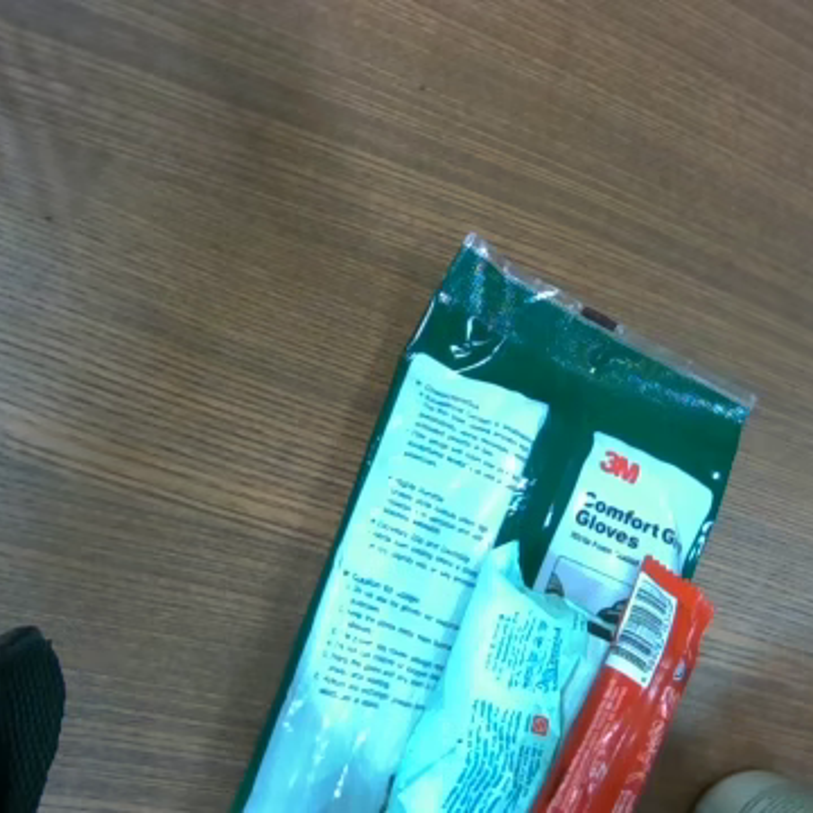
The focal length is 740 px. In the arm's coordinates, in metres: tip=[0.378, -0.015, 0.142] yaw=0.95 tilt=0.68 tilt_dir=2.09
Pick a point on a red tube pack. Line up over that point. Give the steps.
Red tube pack: at (619, 726)
Where the gripper would land: (292, 579)
Offset right in the image ~ 0.092 m
Offset up in the image ~ -0.040 m
Image right, in the arm's axes = (cos(yaw), sin(yaw)) = (cos(0.95), sin(0.95)) = (0.582, 0.813)
Image up, in the arm's axes = (-sin(yaw), cos(yaw)) = (-0.813, 0.582)
Move = offset right * image right + offset up * image up = 0.092 * (0.582, 0.813) + (-0.040) * (-0.813, 0.582) = (0.086, 0.052) m
New position = tip + move = (0.378, -0.015) + (0.086, 0.052) = (0.464, 0.037) m
Distance to move = sqrt(0.086**2 + 0.052**2) = 0.100 m
Lined up already (within 0.02 m)? 0.100 >= 0.02, so no
